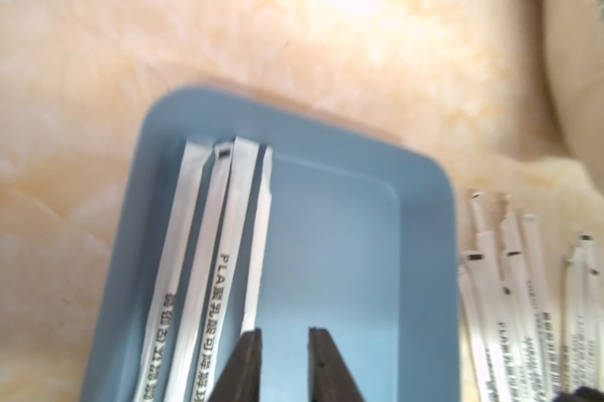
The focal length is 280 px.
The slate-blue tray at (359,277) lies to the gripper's right.
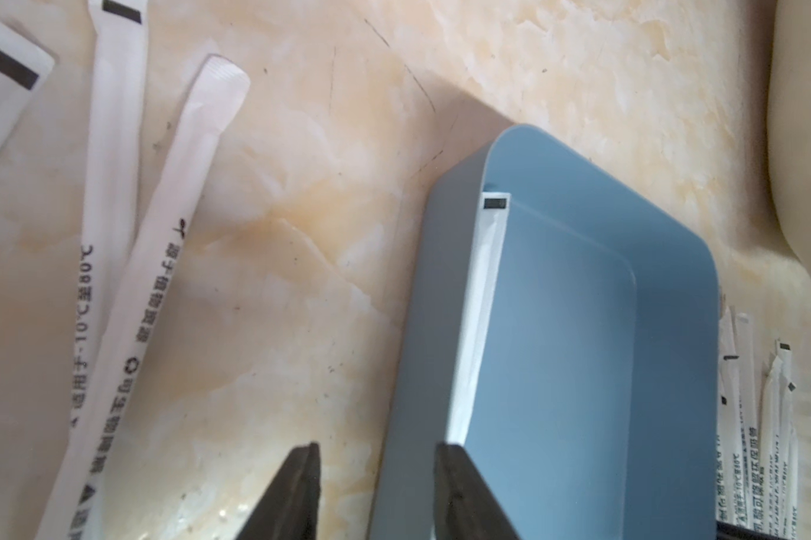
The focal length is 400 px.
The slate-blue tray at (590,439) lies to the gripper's right.
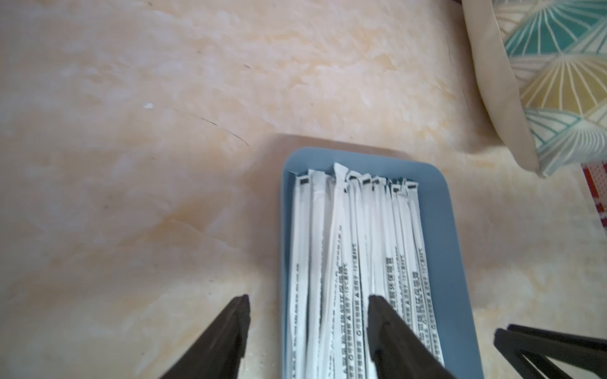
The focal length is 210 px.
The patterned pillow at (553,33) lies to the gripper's right.
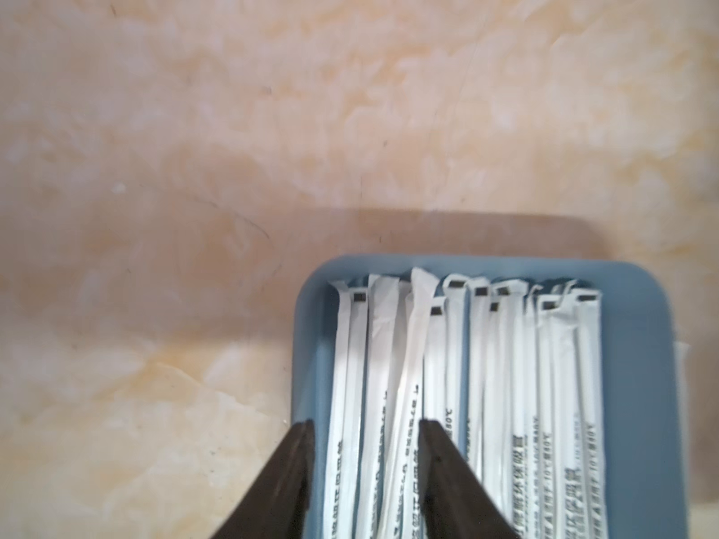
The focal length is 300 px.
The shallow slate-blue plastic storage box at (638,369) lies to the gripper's right.
